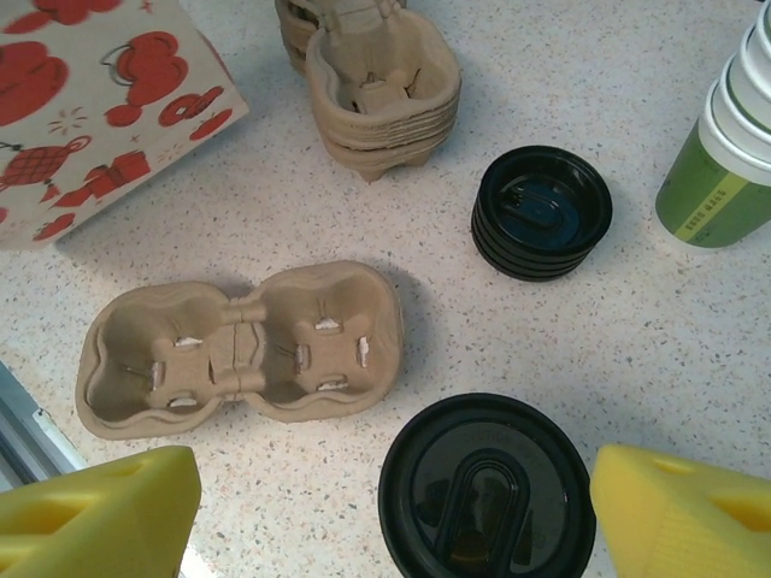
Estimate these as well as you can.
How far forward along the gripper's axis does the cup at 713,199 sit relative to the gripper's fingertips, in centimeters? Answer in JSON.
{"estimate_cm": 22.3}
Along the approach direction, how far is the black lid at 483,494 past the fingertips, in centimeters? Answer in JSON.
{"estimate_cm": 6.4}
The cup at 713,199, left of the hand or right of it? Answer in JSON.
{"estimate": "right"}
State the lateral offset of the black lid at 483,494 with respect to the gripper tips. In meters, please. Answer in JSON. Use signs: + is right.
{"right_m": 0.036}
